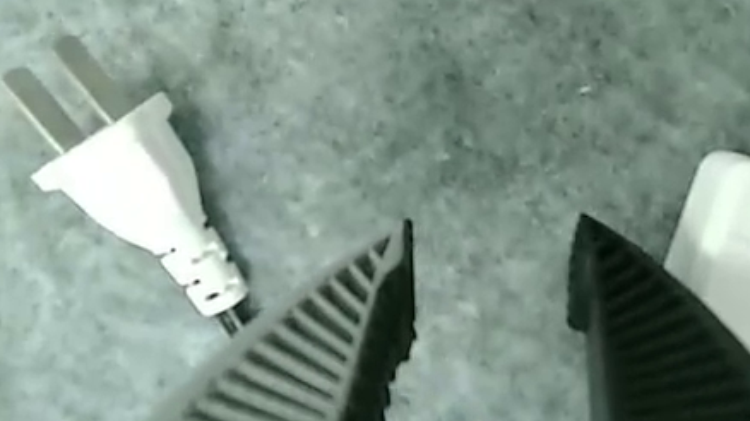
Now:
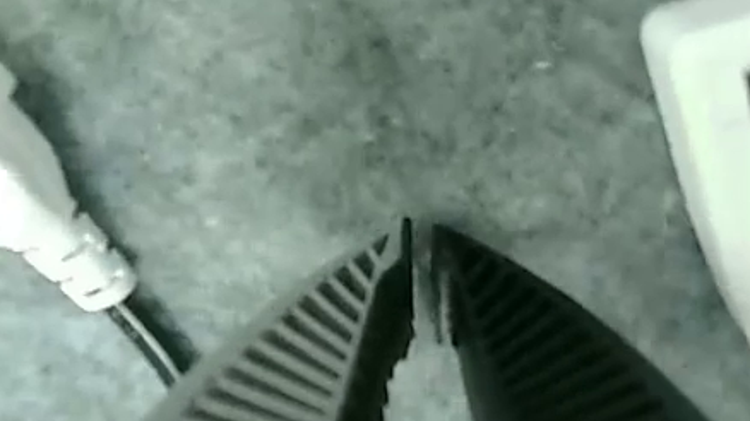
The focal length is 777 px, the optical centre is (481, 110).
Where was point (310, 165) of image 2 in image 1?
[395, 184]
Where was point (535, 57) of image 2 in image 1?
[580, 83]
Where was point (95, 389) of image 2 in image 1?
hidden
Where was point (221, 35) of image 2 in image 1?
[330, 74]
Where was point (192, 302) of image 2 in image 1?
hidden
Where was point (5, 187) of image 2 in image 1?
[158, 191]
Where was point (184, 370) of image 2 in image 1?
hidden
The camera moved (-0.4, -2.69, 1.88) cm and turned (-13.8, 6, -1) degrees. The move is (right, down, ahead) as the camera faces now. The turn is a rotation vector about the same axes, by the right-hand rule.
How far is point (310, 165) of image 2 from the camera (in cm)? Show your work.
In image 1: (395, 184)
Lens distortion: small
Without the rotation = (395, 184) rotated by (13.8, -6, 1) degrees = (310, -7)
Parallax in y = -7 − 165 = -172 px
Pixels from centre = -7 − 110 = -117 px
Depth = (focal length × move down − pixels from centre × move ahead) / parallax = (777 × (-2.69) − (-117) × 1.88) / (-172) = (-2090.13 − (-219.96)) / (-172) = -1870.17 / (-172) = 10.9 cm
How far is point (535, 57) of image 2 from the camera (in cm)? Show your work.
In image 1: (580, 83)
Lens distortion: small
Without the rotation = (580, 83) rotated by (13.8, -6, 1) degrees = (502, -108)
Parallax in y = -108 − 57 = -165 px
Pixels from centre = -108 − 110 = -218 px
Depth = (focal length × move down − pixels from centre × move ahead) / parallax = (777 × (-2.69) − (-218) × 1.88) / (-165) = (-2090.13 − (-409.84)) / (-165) = -1680.29 / (-165) = 10.2 cm
